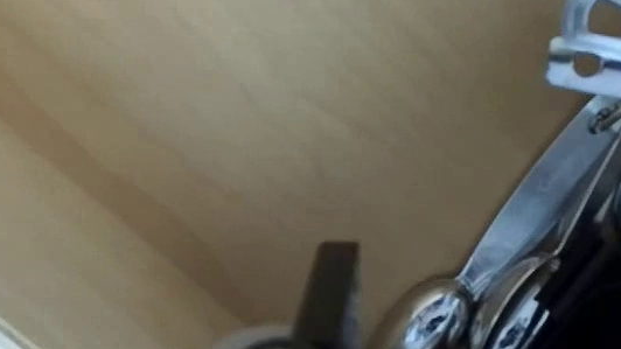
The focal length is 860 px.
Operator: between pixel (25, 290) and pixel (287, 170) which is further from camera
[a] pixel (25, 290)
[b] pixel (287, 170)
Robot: b
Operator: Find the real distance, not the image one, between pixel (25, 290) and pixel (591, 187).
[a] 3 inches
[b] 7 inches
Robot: b
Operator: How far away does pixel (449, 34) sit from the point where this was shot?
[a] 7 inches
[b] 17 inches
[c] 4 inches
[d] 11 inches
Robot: d
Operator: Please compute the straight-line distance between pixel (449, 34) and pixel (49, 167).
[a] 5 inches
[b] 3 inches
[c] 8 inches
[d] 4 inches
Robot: a
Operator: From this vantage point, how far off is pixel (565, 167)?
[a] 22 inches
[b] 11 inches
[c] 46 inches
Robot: b
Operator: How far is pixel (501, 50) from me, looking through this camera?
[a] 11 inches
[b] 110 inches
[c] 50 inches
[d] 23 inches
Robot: a
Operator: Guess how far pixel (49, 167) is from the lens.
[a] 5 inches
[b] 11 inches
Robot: b
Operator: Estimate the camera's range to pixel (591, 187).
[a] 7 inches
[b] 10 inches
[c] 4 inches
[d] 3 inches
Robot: b
